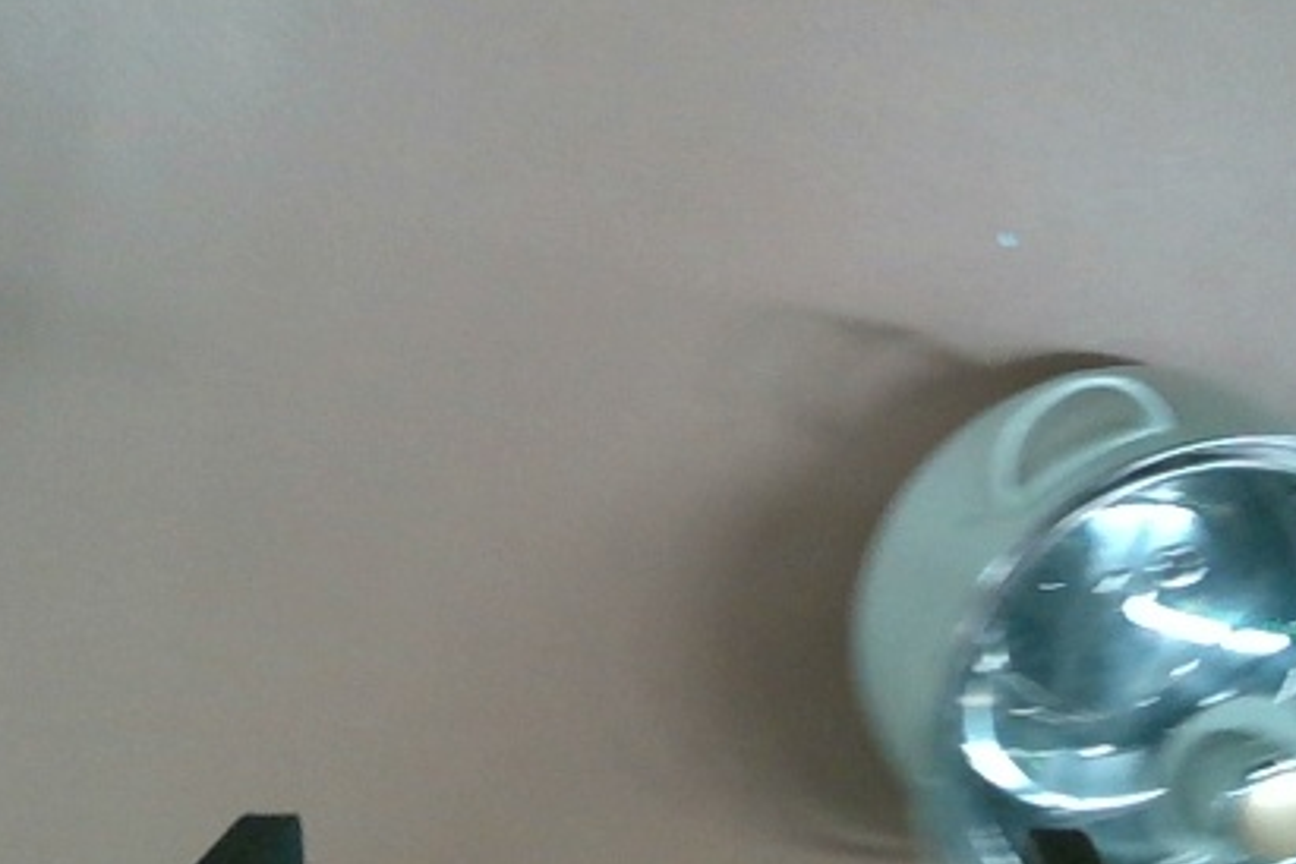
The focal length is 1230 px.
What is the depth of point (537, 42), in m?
0.52
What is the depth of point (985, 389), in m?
0.59
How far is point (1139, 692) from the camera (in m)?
0.57
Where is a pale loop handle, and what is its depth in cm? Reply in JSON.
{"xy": [1023, 477], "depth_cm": 47.2}
